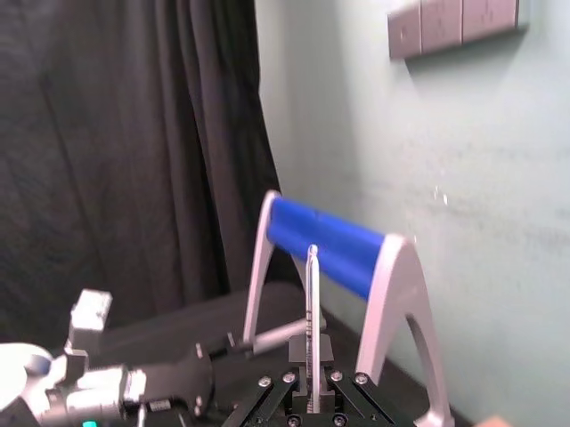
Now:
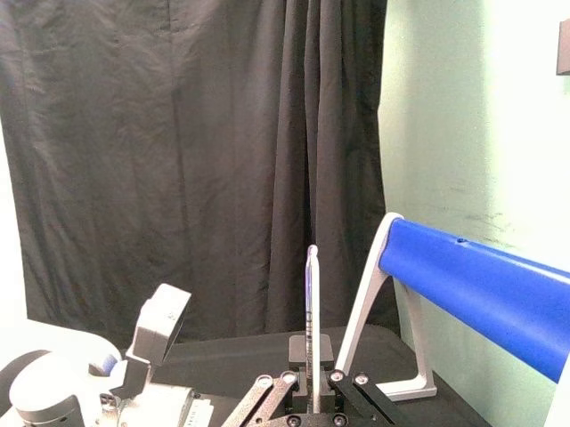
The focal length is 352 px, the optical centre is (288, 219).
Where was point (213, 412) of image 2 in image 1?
[146, 379]
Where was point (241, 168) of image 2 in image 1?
[134, 153]
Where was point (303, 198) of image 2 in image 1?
[200, 178]
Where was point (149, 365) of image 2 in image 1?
[86, 356]
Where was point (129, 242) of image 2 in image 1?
[21, 245]
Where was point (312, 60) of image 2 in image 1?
[188, 44]
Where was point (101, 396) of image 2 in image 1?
[47, 391]
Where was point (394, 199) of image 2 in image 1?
[286, 166]
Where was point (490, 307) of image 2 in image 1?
[337, 261]
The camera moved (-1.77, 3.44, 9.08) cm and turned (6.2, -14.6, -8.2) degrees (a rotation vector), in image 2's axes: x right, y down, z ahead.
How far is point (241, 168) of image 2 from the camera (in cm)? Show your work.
Same point in image 1: (134, 153)
Lens distortion: small
With the camera's turn undone = (134, 153) rotated by (-6.2, 14.6, 8.2) degrees = (241, 182)
Parallax in y = 182 - 168 = 14 px
Pixels from centre = 182 - 219 = -37 px
Depth = (focal length * move down - pixels from centre * move ahead) / parallax = (352 * 3.44 - (-37) * 9.08) / 14 = (1210.88 - (-335.96)) / 14 = 1546.84 / 14 = 110.5 cm
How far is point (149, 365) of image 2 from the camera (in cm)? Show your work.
Same point in image 1: (86, 356)
Lens distortion: small
With the camera's turn undone = (86, 356) rotated by (-6.2, 14.6, 8.2) degrees = (168, 361)
Parallax in x = 168 - 149 = 19 px
Pixels from centre = 168 - 288 = -120 px
Depth = (focal length * move right - pixels from centre * move ahead) / parallax = (352 * (-1.77) - (-120) * 9.08) / 19 = (-623.04 - (-1089.6)) / 19 = 466.56 / 19 = 24.6 cm
